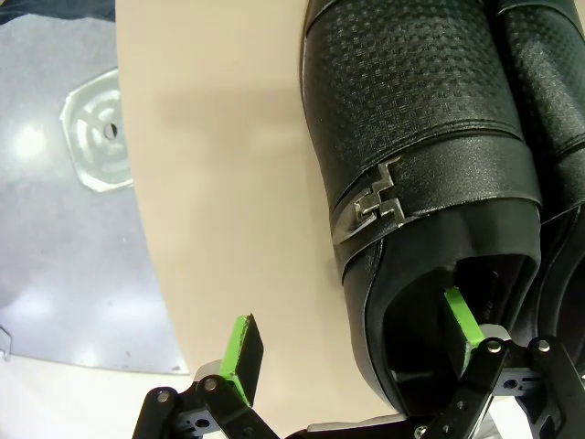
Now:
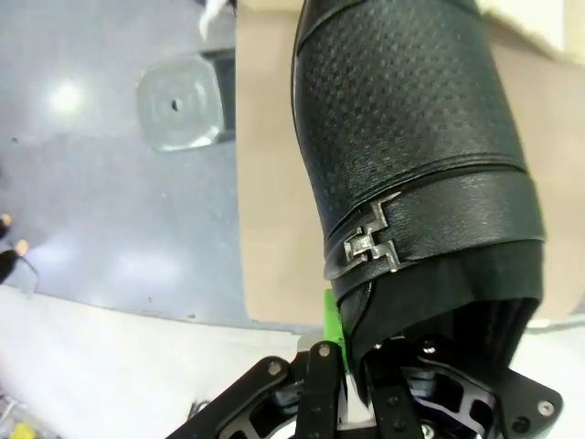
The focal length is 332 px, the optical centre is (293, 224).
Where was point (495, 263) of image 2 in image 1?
on the gripper
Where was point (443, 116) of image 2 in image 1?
moved
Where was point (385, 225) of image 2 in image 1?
moved
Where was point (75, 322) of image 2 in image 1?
[57, 382]
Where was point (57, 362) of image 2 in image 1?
[48, 422]
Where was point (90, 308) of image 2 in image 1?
[69, 367]
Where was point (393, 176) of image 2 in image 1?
moved
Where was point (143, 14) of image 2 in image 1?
[78, 35]
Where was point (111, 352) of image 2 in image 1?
[99, 410]
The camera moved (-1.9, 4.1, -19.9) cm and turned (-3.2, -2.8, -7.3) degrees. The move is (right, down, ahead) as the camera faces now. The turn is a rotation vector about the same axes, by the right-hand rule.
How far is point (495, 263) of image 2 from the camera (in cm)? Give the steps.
Same point in image 1: it moves with the camera, so can't triangulate
Depth by eye ≈ 8.4 cm
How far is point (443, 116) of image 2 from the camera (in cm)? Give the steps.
Same point in image 1: it moved, so can't triangulate
Depth by eye ≈ 9.1 cm
